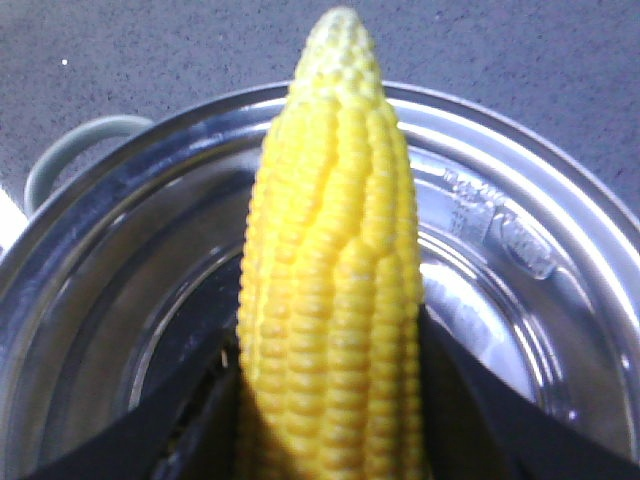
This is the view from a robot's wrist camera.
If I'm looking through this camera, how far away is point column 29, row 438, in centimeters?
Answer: 18.2 centimeters
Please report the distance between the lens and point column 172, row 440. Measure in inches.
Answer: 2.8 inches
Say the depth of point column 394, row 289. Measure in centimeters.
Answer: 10.2 centimeters
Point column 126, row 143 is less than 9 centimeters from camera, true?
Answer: No
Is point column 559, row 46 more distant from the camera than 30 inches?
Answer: No
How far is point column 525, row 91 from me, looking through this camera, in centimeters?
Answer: 35.9 centimeters
